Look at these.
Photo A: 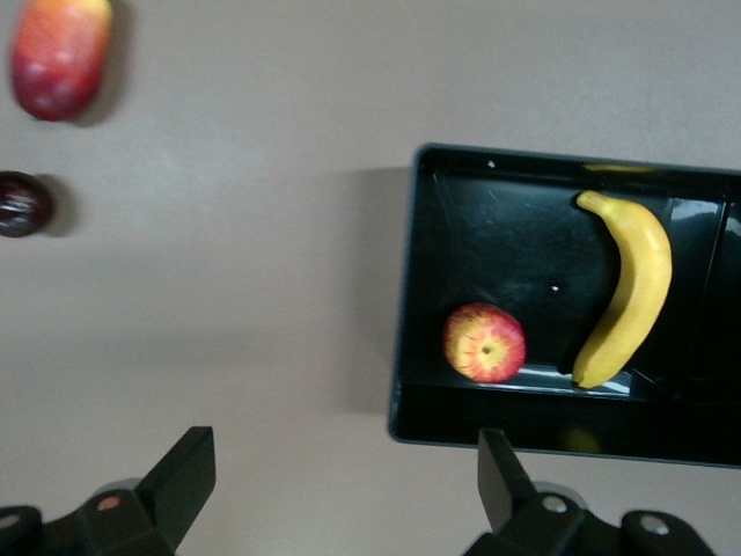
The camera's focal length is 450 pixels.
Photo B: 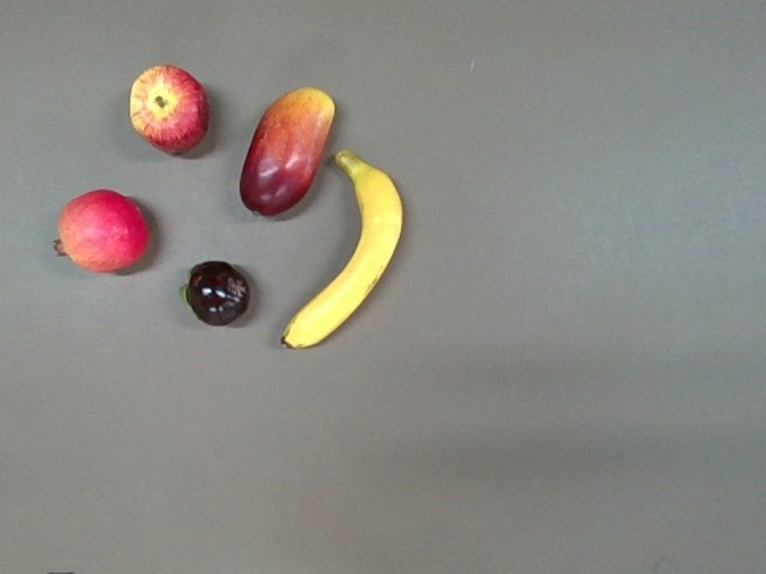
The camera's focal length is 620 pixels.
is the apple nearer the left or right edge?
Left
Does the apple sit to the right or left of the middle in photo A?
Right
